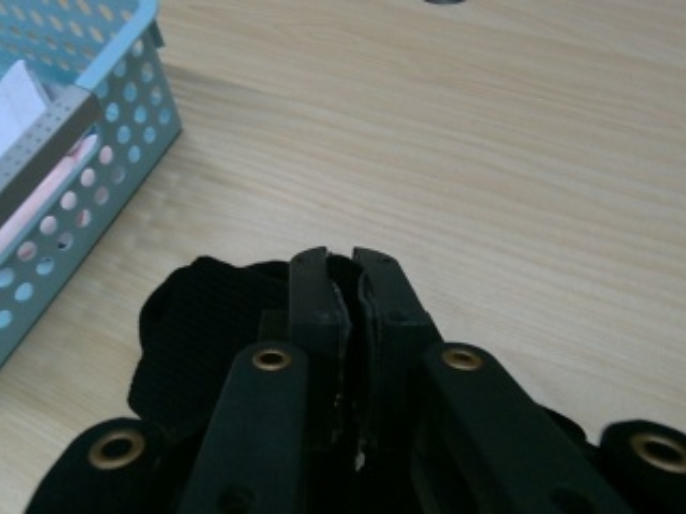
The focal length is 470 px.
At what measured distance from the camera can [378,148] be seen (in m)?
0.274

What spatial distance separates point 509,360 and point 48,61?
1.059 feet

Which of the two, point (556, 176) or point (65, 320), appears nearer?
point (65, 320)

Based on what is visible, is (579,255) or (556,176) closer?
(579,255)

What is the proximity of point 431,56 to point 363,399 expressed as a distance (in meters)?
0.282

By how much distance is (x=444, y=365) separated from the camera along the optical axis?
0.238 ft

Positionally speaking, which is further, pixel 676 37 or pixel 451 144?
pixel 676 37

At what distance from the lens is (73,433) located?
19.6 centimetres

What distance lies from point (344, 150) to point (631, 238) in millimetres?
155

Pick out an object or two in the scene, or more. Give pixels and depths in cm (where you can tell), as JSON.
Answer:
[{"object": "basket", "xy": [65, 240], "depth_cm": 22.1}, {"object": "black cloth", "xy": [194, 322]}]

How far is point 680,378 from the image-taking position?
212 millimetres

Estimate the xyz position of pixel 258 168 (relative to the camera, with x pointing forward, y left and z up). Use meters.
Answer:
(0.267, 0.050, 0.052)

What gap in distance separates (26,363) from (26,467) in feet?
0.159

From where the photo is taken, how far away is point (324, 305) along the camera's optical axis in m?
0.085

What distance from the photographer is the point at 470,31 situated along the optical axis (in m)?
0.324

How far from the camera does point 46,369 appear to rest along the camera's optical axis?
0.687 ft

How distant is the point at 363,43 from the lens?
31.8 centimetres

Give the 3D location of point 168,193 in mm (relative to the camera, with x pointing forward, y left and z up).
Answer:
(258, 100, 36)
